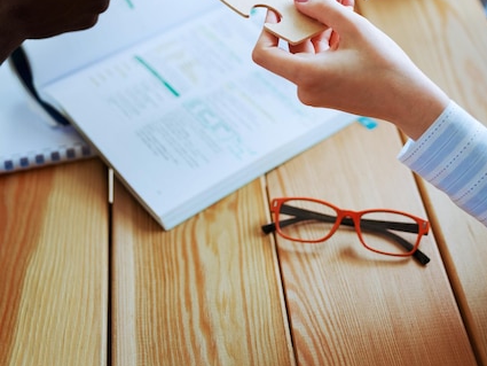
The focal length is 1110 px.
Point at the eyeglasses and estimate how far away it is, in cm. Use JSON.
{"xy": [363, 223], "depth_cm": 104.7}
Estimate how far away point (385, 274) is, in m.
1.012
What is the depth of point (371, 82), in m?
0.957
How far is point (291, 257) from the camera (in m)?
1.026
